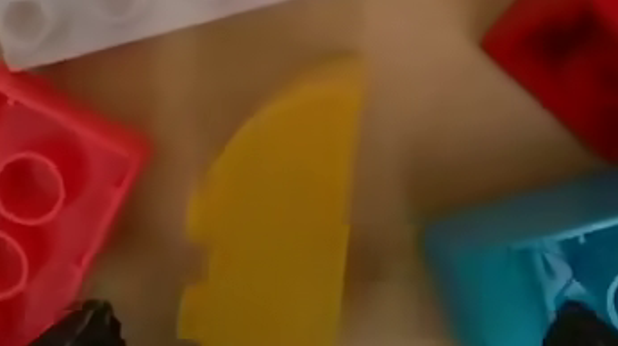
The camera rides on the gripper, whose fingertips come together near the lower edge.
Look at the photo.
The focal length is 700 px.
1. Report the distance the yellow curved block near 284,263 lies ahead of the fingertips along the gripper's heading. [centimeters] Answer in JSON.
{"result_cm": 1.0}
